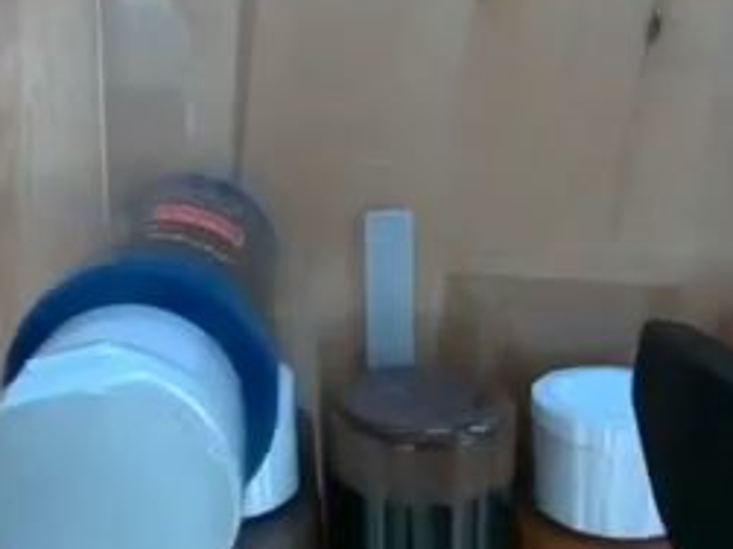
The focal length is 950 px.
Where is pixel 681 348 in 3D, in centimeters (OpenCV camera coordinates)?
(3.2, 0.8, 10.6)

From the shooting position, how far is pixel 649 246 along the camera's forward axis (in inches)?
7.68

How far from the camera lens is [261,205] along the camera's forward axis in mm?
186

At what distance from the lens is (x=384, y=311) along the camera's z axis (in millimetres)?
194

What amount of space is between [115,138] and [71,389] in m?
0.10

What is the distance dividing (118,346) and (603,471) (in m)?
0.11

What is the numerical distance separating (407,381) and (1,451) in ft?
0.34

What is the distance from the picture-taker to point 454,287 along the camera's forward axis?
0.635 ft

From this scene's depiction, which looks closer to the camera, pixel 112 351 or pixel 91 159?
pixel 112 351

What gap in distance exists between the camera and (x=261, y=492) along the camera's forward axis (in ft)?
0.55

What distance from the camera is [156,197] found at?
18.3 cm

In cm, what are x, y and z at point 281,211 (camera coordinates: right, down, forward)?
(-1.7, -1.2, 18.7)

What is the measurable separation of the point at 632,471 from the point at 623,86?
0.07 m

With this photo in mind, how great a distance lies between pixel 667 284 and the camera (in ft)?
0.65

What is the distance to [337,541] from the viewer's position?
176mm

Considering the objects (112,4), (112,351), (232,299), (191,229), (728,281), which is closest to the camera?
(112,351)

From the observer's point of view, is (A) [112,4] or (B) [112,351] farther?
(A) [112,4]
